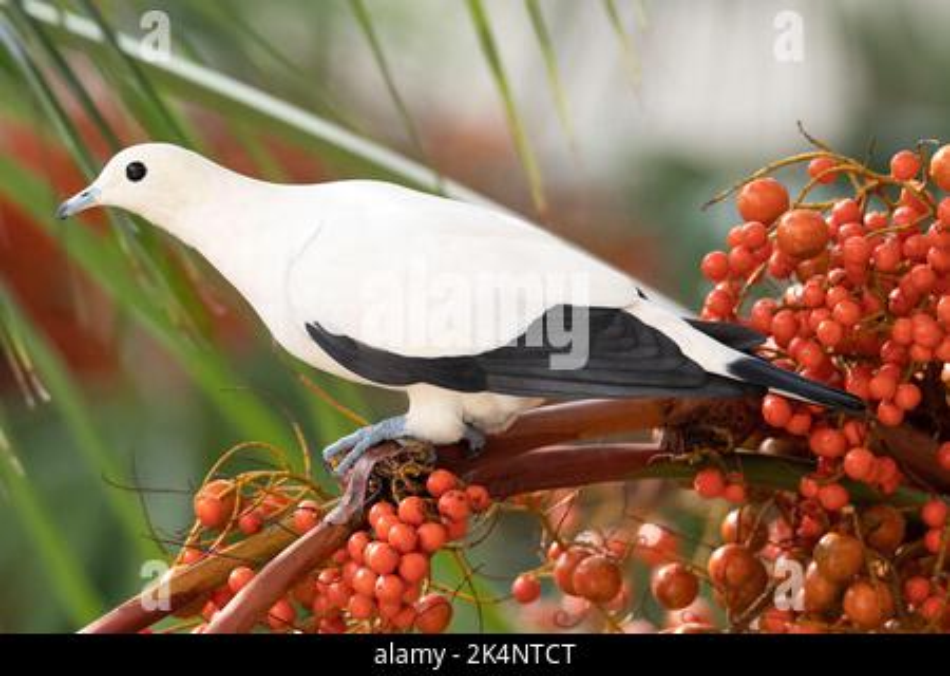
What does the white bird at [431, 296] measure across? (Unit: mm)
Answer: 135 millimeters
